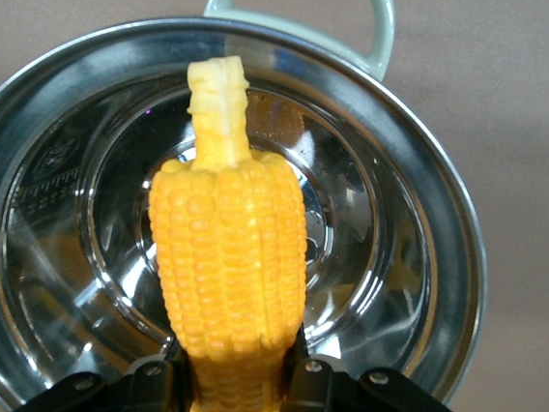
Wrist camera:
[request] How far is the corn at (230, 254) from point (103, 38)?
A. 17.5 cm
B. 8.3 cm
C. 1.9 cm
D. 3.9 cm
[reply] B.
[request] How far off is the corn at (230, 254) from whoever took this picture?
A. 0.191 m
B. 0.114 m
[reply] B.
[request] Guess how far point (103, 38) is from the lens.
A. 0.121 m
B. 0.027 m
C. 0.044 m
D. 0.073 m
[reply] A.
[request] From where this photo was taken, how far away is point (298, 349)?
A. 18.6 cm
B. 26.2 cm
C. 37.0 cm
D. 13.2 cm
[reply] D.
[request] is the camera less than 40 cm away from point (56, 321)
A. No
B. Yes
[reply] B.
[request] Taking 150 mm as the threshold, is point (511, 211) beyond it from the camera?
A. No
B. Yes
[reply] B.
